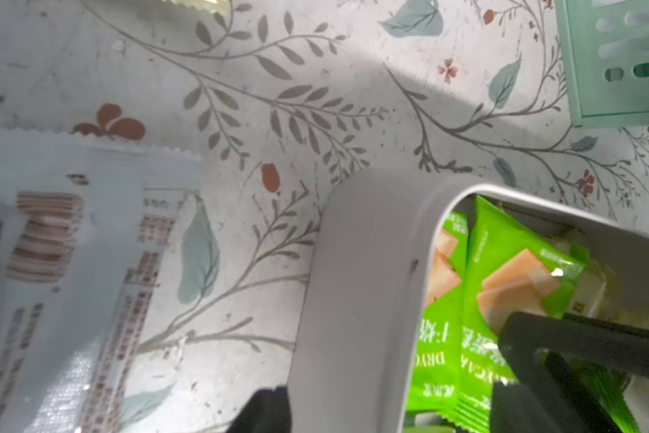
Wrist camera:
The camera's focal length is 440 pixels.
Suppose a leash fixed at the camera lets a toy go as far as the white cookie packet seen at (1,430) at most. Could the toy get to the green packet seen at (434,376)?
no
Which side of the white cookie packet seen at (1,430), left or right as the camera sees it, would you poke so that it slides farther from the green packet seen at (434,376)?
right
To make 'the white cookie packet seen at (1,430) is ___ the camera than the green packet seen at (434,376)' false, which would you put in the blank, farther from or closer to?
farther from
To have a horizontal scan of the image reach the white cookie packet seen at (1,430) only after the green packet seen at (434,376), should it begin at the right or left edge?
right
